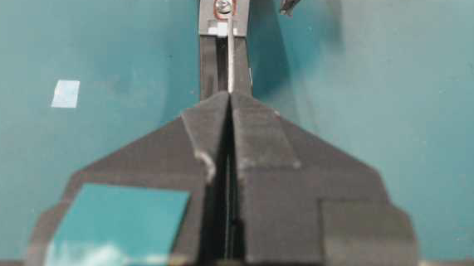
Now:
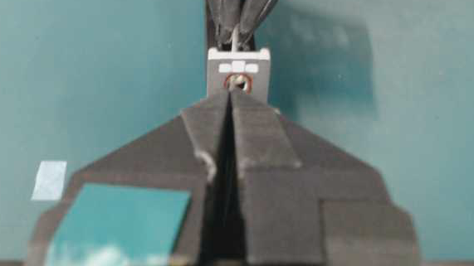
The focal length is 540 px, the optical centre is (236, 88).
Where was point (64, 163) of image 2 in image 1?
[78, 82]
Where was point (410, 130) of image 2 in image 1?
[369, 73]
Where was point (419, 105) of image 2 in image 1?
[378, 56]
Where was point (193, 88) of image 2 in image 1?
[187, 35]
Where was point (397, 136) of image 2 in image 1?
[357, 76]
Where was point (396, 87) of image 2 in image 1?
[359, 42]
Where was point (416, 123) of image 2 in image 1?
[374, 68]
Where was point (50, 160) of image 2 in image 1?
[65, 79]
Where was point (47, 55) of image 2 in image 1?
[63, 6]
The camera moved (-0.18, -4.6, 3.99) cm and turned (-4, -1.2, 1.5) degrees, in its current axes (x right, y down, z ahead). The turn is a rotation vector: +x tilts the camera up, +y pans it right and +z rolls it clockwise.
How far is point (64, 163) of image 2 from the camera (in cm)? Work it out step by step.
Same point in image 1: (78, 82)
Lens distortion: small
With the camera's turn undone = (78, 82) rotated by (4, 1.2, -1.5) degrees = (89, 48)
Disparity in y = 48 - 163 = -115 px
Pixels from centre = 48 - 88 = -40 px
Depth = (focal length * move down - pixels from centre * move ahead) / disparity = (540 * (-4.6) - (-40) * 3.99) / (-115) = (-2484 - (-159.6)) / (-115) = -2324.4 / (-115) = 20.2 cm
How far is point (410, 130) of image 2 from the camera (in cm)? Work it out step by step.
Same point in image 1: (369, 73)
Lens distortion: small
With the camera's turn undone = (369, 73) rotated by (4, 1.2, -1.5) degrees = (381, 31)
Disparity in y = 31 - 130 = -99 px
Pixels from centre = 31 - 88 = -57 px
Depth = (focal length * move down - pixels from centre * move ahead) / disparity = (540 * (-4.6) - (-57) * 3.99) / (-99) = (-2484 - (-227.43)) / (-99) = -2256.57 / (-99) = 22.8 cm
